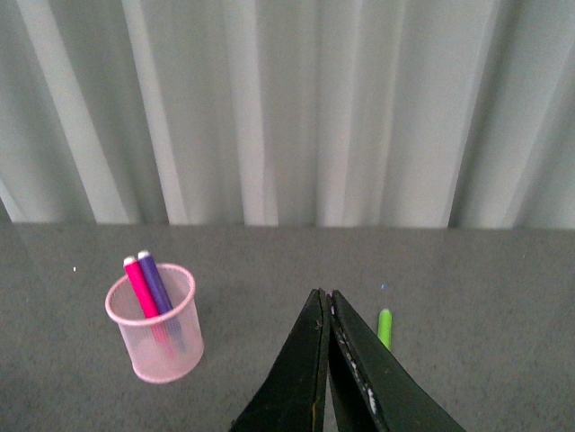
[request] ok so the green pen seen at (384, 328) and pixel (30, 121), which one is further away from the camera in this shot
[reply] Pixel (30, 121) is the more distant one.
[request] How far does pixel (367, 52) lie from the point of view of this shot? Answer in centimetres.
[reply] Pixel (367, 52) sits about 51.2 cm away.
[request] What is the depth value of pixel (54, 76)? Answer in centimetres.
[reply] Roughly 53.2 cm from the viewpoint.
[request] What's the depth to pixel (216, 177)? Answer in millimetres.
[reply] Depth: 668 mm.
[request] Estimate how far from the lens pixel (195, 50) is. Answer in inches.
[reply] It's 21.3 in away.
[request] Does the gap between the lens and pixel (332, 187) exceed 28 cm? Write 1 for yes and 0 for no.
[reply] 1
